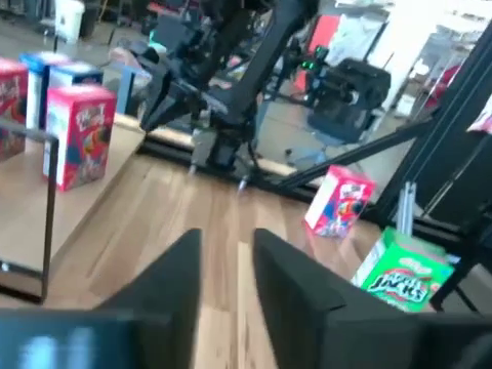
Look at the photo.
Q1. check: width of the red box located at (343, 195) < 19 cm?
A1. yes

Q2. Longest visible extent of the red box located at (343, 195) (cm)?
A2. ~12.6 cm

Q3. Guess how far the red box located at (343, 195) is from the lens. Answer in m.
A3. ~0.563 m

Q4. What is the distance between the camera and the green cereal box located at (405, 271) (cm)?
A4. ~39.3 cm

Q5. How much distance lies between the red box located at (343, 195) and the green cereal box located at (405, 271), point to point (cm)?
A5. ~19.1 cm

